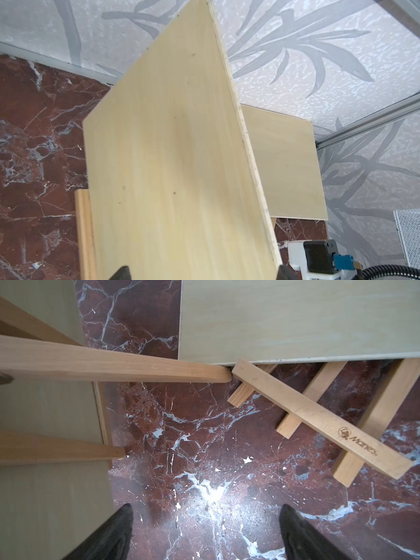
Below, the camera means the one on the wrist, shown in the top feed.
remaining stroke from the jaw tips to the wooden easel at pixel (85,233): 18.4 centimeters
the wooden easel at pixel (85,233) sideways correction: left 20.0 centimeters
